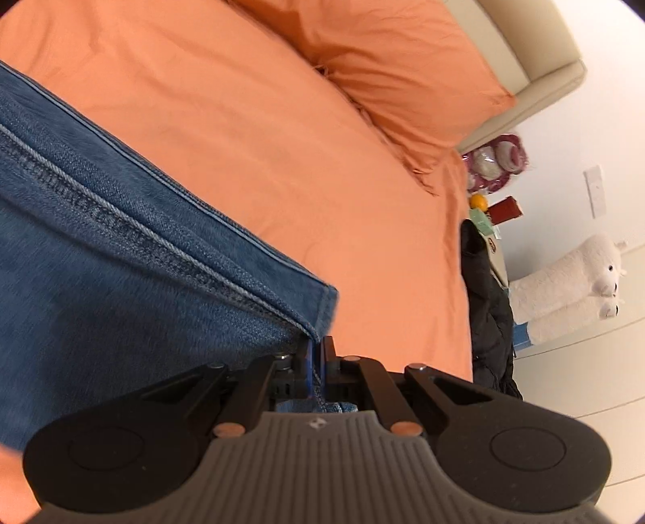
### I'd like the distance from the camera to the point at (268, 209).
0.300 metres

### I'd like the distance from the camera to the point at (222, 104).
0.291 metres

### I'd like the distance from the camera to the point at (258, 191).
0.297 metres

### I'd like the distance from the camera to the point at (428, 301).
0.475 metres

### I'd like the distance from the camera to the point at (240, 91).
0.315 metres

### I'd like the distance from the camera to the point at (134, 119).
0.213 metres

